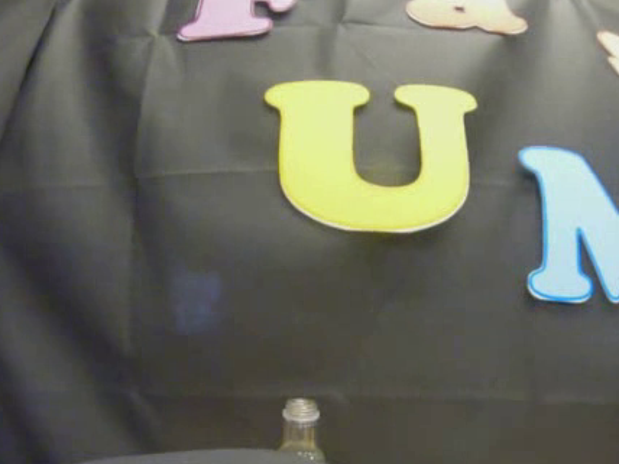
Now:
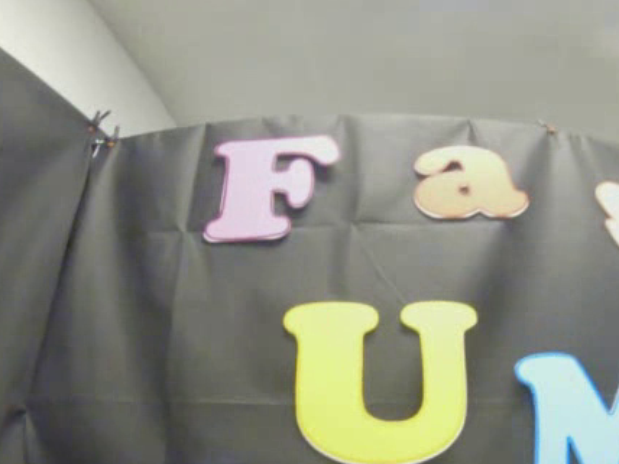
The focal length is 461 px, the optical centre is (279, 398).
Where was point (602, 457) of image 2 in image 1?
[614, 256]
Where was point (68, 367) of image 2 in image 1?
[27, 167]
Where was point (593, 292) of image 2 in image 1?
[598, 109]
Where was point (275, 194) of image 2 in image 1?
[256, 2]
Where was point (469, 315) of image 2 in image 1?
[468, 100]
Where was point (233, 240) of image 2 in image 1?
[209, 38]
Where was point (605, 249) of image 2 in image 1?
[609, 79]
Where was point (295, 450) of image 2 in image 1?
[278, 216]
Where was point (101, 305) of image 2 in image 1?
[64, 103]
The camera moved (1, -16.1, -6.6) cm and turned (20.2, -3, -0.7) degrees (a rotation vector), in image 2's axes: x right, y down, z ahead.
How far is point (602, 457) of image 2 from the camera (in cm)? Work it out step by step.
In image 1: (614, 256)
Lens distortion: too large to triangulate
Depth ≈ 67.0 cm
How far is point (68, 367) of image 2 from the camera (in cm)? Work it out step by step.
In image 1: (27, 167)
Lens distortion: too large to triangulate
Depth ≈ 90.2 cm
